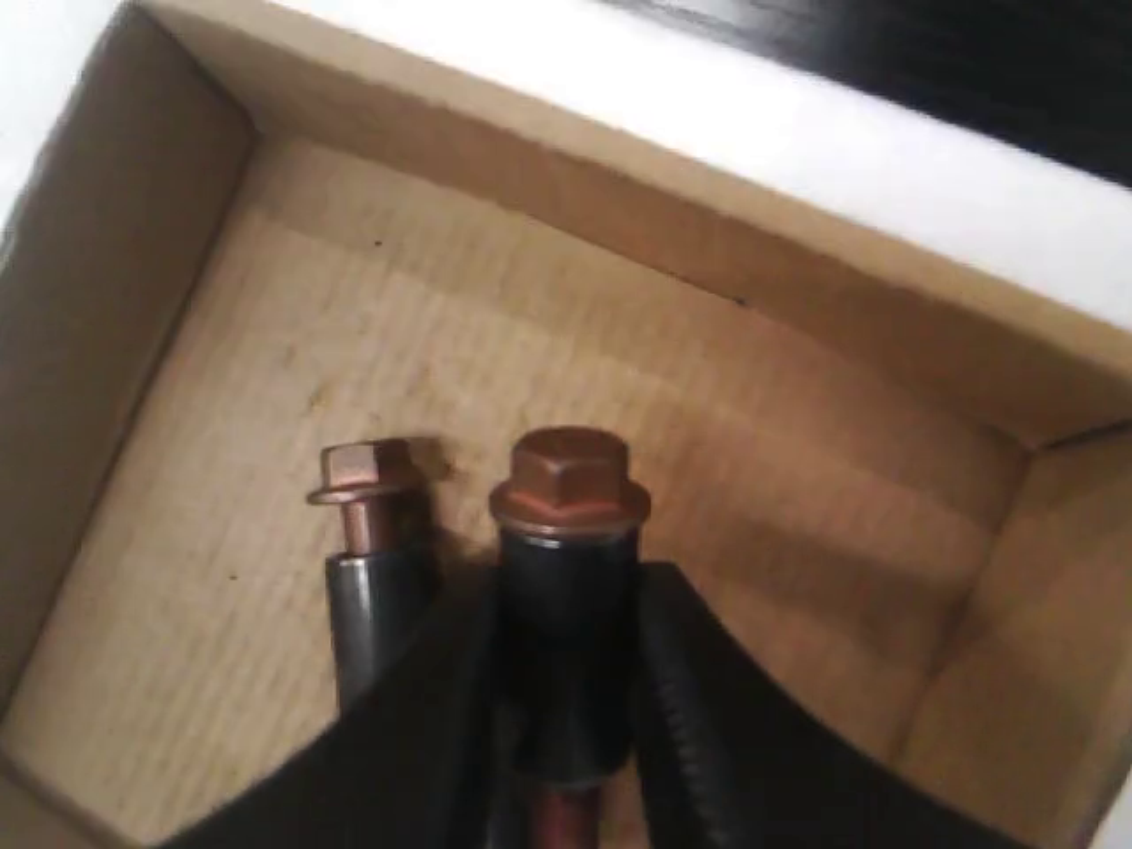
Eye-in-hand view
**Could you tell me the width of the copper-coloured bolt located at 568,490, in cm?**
1.7 centimeters

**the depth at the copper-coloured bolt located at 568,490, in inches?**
4.1 inches

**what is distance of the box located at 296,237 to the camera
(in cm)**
16.9 centimeters

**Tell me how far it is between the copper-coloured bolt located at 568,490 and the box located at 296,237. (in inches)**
3.7 inches

